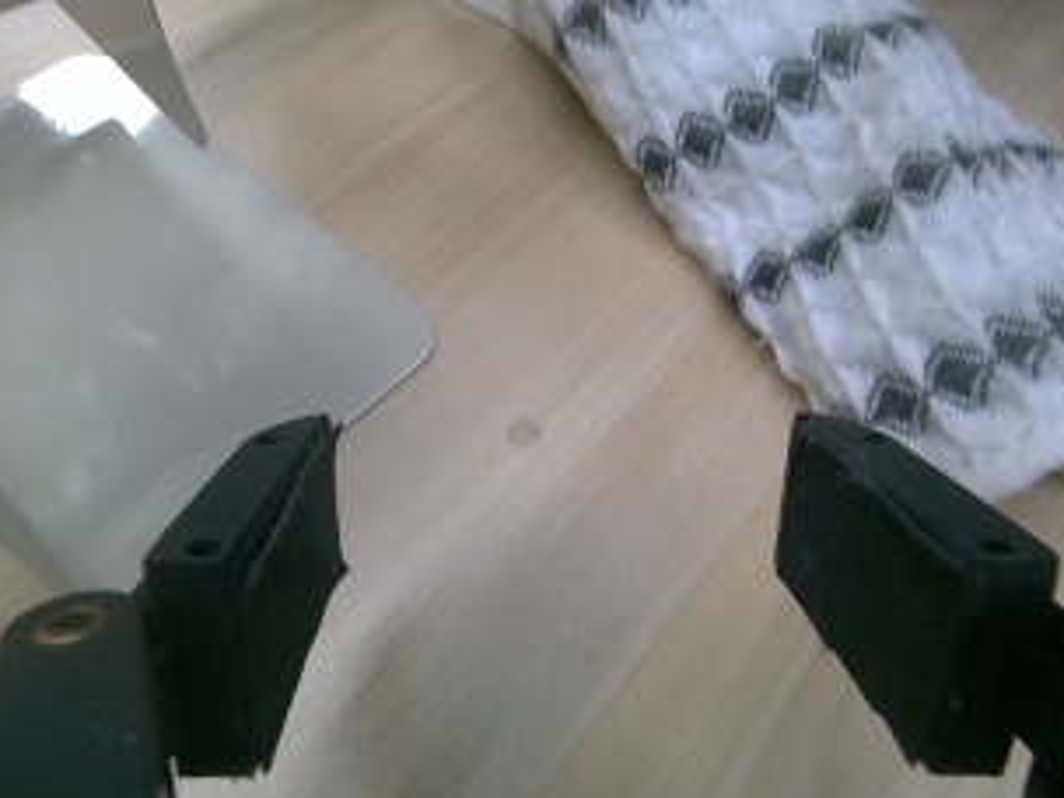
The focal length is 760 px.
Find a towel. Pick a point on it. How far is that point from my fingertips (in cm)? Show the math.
Where the fingertips would meet: at (551, 470), depth ≈ 11.4 cm
Towel: at (901, 225), depth ≈ 14.5 cm
Forward = object depth − fingertip depth = 14.5 − 11.4 = 3.1 cm
Right of the fingertips ≈ 7.0 cm
Down from the fingertips ≈ -4.5 cm
Total distance = √(forward² + right² + down²) = √(3.1² + 7.0² + (-4.5)²) = 8.9 cm
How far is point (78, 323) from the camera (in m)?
0.16
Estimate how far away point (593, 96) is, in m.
0.18
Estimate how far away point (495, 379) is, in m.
0.16
